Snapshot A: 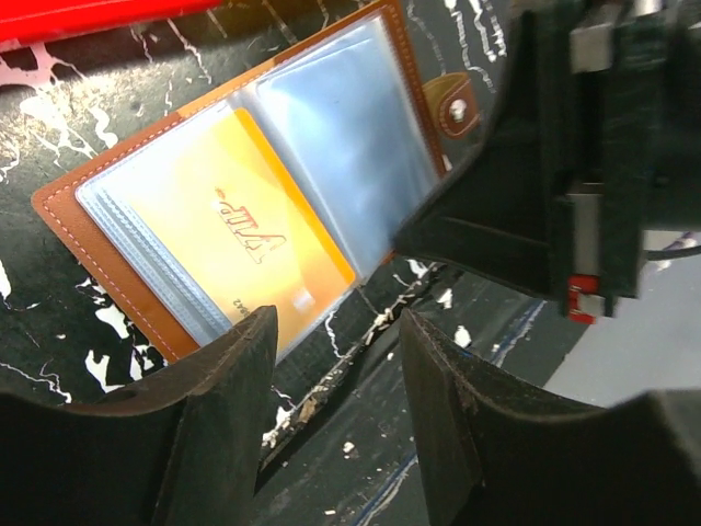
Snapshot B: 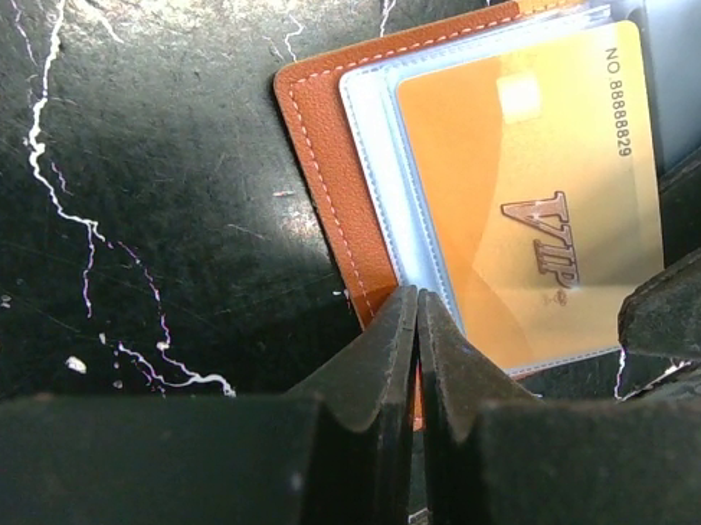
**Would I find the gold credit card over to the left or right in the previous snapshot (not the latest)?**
left

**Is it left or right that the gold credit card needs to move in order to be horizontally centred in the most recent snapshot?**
left

